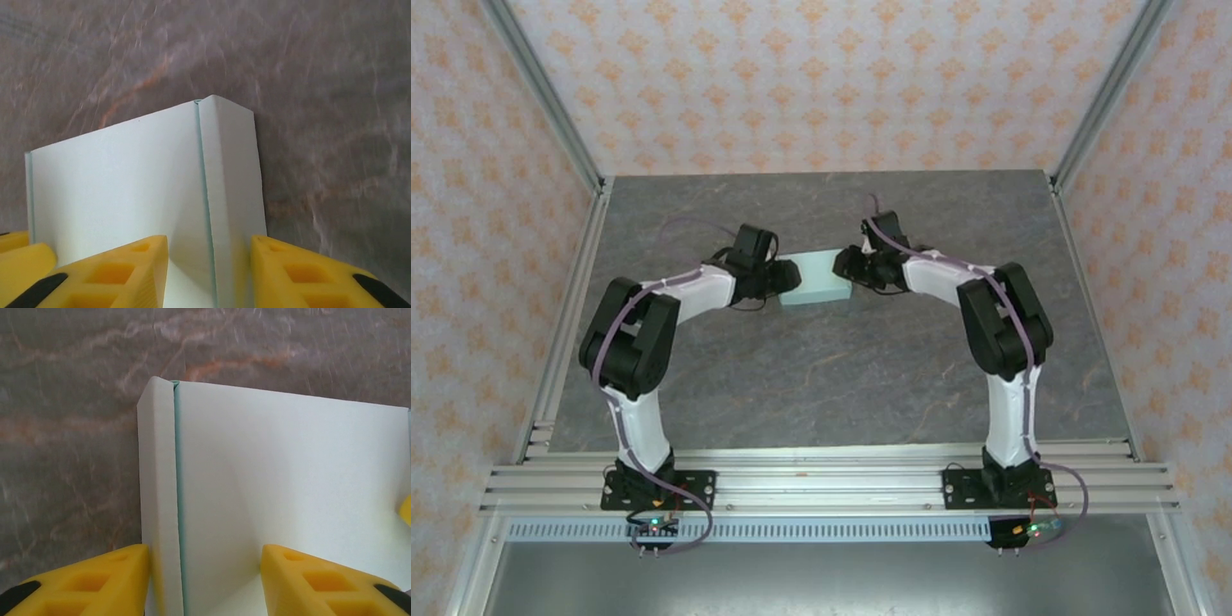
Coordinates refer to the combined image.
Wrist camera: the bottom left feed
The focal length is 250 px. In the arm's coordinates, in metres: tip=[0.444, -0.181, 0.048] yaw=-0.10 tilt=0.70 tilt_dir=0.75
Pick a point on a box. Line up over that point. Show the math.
Box: pixel (276, 474)
Where the gripper would land: (205, 555)
Error right in the picture ≈ 0.030 m
Error up in the picture ≈ 0.030 m
Picture right, in the arm's axes = (cos(yaw), sin(yaw)) = (cos(-0.10), sin(-0.10)) = (0.995, -0.100)
Picture up, in the arm's axes = (-sin(yaw), cos(yaw)) = (0.100, 0.995)
Move = error right × picture right + error up × picture up = 0.030 × (0.995, -0.100) + 0.030 × (0.100, 0.995) = (0.033, 0.027) m
Goal = tip + move = (0.444, -0.181) + (0.033, 0.027) = (0.477, -0.154) m
Distance to move = √(0.033² + 0.027²) = 0.043 m
Lined up already (within 0.02 m)? 0.043 ≥ 0.02, so no
